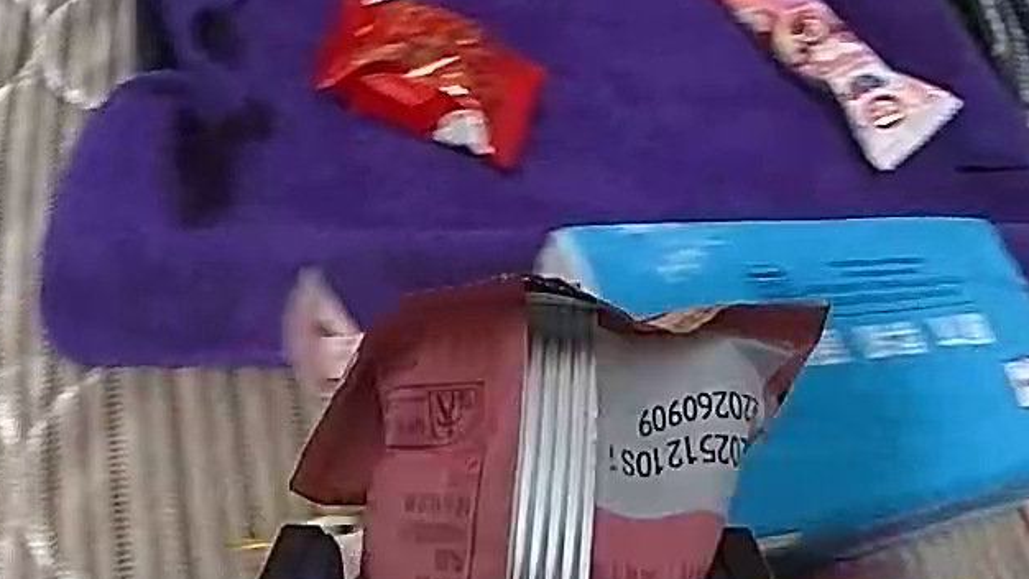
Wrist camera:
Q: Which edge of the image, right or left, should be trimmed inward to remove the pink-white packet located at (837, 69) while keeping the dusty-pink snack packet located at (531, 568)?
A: Right
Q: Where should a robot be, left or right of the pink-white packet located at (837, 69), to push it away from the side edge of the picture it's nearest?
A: Right
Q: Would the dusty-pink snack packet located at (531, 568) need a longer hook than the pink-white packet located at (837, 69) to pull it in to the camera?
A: No
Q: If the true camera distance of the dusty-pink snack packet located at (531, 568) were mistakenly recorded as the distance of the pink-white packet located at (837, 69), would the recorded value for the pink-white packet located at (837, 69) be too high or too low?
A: Too low
